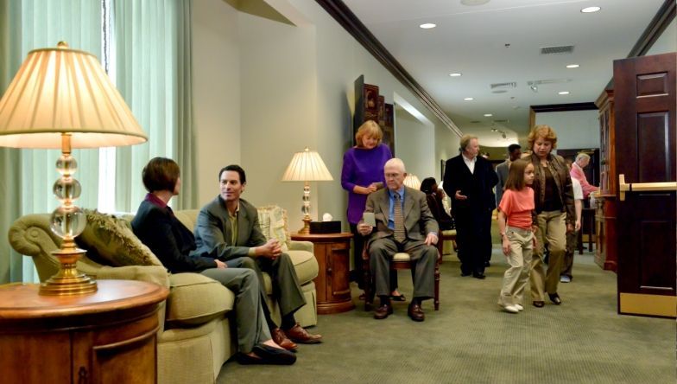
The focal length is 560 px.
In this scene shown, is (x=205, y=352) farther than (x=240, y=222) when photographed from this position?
No

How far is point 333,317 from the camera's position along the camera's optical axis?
3.92 meters

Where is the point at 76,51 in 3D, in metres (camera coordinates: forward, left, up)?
(1.67, 0.79, 0.42)

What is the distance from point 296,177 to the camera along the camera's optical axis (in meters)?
4.35

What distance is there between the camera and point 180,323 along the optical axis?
2.51m

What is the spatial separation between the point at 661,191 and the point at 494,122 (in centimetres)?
1123

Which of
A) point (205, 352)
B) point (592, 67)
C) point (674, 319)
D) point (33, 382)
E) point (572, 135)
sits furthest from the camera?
point (572, 135)

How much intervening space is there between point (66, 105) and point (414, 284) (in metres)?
2.78

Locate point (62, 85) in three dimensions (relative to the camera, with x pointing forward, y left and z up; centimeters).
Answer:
(161, 80, 31)

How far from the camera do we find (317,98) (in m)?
5.00

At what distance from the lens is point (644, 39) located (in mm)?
6512

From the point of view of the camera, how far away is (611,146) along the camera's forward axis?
21.3 ft

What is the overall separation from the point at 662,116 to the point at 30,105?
12.6 ft

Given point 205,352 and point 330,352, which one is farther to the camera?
point 330,352

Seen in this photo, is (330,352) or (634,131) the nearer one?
(330,352)

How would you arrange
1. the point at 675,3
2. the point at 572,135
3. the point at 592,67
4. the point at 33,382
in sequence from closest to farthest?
1. the point at 33,382
2. the point at 675,3
3. the point at 592,67
4. the point at 572,135

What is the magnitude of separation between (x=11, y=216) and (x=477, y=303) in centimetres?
332

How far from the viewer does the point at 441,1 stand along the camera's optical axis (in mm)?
5301

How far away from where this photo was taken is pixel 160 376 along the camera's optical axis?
245 centimetres

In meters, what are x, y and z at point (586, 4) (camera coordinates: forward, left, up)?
(5.48, -2.44, 1.84)

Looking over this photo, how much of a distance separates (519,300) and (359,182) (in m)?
1.57

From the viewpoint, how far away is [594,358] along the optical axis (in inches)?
115

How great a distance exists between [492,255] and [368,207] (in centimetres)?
421
